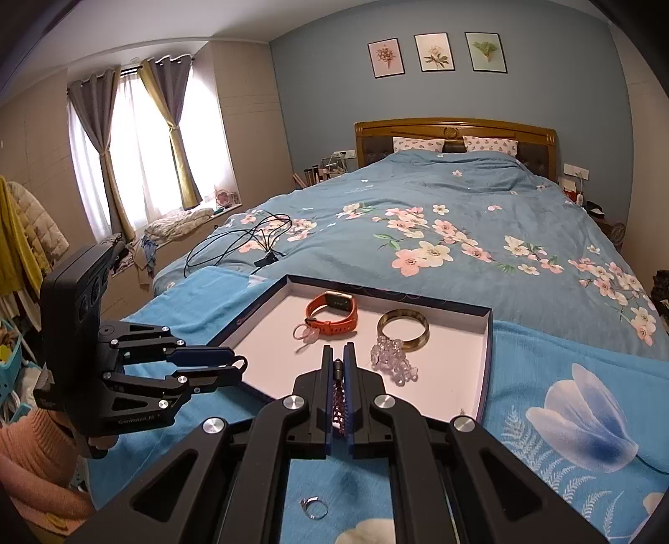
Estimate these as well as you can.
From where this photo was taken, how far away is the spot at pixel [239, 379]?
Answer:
18.7cm
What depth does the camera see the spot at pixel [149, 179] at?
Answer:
179.4cm
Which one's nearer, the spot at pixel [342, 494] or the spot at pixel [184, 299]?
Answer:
the spot at pixel [342, 494]
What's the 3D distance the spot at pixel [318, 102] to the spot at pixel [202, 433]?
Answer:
289.5cm
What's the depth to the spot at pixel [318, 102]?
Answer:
215.3cm
